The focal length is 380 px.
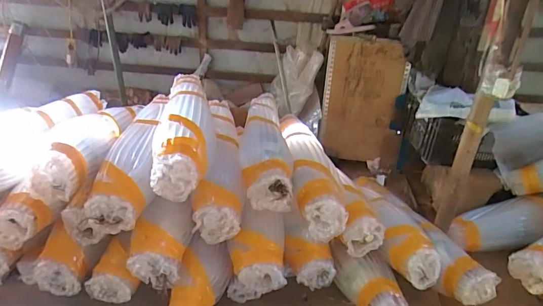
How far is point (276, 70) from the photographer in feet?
7.12

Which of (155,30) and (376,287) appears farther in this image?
(155,30)

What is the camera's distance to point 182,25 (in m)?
2.02

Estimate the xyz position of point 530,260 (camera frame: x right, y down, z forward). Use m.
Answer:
(0.728, 0.303, 1.079)

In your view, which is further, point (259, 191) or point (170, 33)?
point (170, 33)

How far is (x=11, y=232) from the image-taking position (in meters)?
1.08

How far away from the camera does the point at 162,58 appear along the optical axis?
2.16m

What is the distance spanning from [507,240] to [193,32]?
173.5 centimetres

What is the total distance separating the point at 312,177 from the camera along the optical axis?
3.865ft

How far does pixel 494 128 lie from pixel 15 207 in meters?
1.65

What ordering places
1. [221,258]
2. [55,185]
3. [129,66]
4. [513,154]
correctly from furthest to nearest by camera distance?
[129,66]
[513,154]
[221,258]
[55,185]

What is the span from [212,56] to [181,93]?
2.976 ft

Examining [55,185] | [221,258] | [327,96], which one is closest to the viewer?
[55,185]

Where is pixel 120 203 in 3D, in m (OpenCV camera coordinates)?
(-0.414, 0.140, 1.050)

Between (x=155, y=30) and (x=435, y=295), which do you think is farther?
(x=155, y=30)

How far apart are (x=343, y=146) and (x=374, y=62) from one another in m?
0.48

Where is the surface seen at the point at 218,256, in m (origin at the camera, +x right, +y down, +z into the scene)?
(-0.173, 0.334, 1.237)

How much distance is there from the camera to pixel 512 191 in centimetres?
153.5

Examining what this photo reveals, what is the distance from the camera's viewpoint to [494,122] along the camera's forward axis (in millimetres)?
1477

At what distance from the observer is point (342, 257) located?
1.26 m

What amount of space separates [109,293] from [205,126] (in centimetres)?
61.6

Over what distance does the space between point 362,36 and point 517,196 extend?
3.037 ft

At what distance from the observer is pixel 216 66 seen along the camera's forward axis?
7.250 ft
